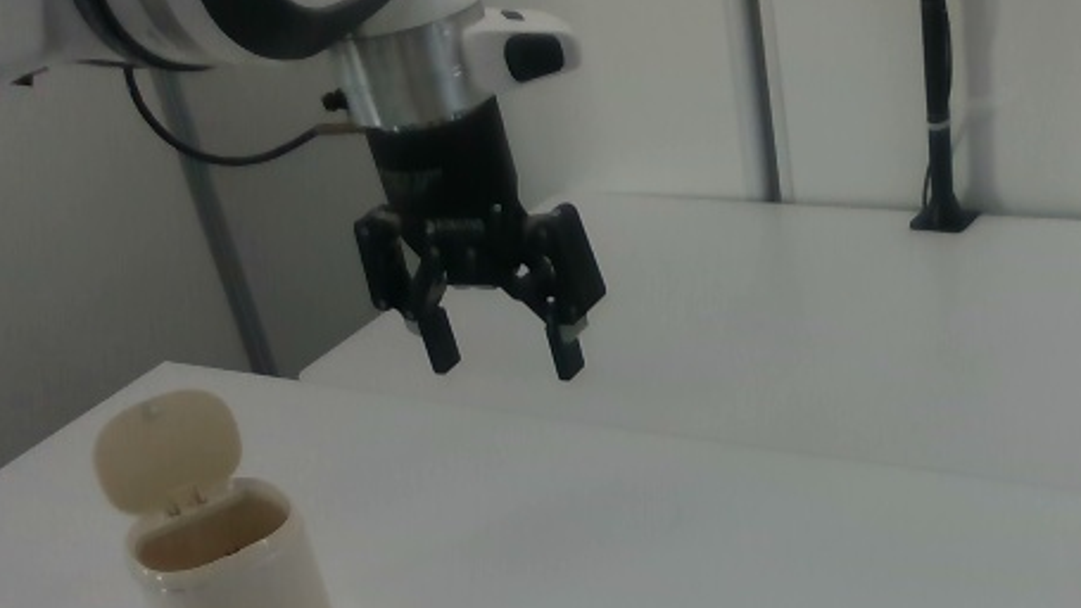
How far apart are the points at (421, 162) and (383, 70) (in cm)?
5.3
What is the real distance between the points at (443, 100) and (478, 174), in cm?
4.7
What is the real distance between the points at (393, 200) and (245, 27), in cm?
15.9
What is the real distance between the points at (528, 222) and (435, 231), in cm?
6.1
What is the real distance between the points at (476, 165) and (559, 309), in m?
0.10
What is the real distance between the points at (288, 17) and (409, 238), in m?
0.20
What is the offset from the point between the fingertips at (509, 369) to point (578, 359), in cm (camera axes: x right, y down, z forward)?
4.6, -0.2, -3.3
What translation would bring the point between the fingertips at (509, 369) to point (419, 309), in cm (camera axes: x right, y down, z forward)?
-5.2, -3.4, -1.6
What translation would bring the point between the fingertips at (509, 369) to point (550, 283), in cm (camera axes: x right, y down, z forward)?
3.0, -4.6, -4.2
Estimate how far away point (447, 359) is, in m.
0.90
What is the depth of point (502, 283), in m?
0.83
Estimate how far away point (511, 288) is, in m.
0.83
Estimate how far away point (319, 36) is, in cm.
68.2
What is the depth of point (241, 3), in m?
0.65
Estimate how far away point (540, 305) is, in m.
0.83
